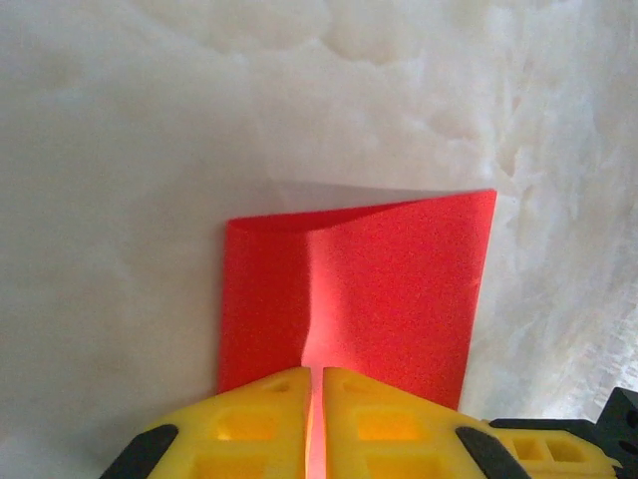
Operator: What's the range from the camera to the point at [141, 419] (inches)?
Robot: 2.8 inches.
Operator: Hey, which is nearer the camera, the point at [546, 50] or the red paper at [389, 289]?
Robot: The red paper at [389, 289].
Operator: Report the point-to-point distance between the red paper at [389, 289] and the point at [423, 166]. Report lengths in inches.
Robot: 1.3 inches.
